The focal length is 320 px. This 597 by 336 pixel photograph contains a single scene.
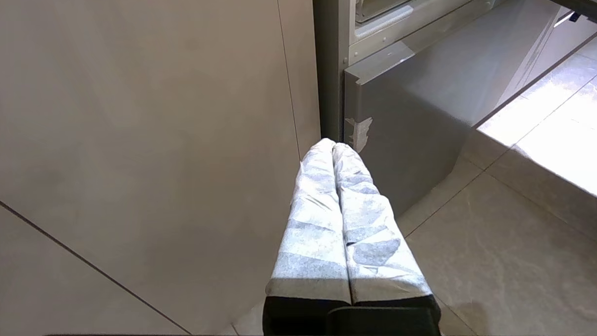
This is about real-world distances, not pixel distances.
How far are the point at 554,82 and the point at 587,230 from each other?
3.233 ft

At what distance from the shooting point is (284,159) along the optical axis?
746 mm

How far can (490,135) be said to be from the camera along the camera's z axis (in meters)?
1.566

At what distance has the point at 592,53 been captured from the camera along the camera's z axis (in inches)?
74.93

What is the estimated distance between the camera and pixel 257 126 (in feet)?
2.069

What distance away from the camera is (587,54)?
6.260ft

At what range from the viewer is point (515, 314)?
1050 mm

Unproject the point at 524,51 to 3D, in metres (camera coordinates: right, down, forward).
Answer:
(0.946, -0.486, 1.311)

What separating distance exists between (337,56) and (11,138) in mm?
517

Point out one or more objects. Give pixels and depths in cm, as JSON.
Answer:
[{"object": "tiled floor", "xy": [480, 265], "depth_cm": 116.4}]

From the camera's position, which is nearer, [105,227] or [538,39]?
[105,227]

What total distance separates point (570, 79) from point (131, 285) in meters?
2.319

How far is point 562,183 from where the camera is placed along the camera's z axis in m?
1.345

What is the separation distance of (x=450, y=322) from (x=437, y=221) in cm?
38.5

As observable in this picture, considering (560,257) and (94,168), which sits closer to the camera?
(94,168)

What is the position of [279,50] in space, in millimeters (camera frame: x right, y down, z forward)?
(-33, -202, 552)

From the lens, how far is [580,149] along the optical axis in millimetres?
1454

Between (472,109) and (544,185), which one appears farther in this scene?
(544,185)
